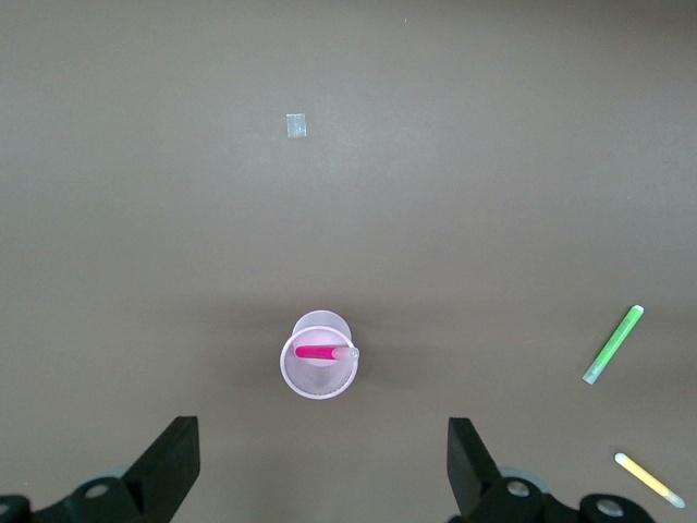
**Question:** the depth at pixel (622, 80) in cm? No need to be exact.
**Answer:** It's about 56 centimeters away.

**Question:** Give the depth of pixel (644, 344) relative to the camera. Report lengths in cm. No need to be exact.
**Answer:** It's about 60 centimeters away.

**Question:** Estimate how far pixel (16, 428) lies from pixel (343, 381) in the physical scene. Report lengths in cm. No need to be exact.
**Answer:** Straight line: 48 centimeters.

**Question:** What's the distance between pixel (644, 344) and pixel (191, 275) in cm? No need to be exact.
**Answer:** It comes to 65 centimeters.

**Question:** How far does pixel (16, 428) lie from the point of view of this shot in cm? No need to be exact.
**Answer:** It's roughly 59 centimeters from the lens.

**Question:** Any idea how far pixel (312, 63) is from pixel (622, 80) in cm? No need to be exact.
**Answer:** 41 centimeters

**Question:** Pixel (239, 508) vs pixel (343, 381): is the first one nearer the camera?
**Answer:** no

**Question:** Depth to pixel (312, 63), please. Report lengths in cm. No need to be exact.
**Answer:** Roughly 54 centimeters.

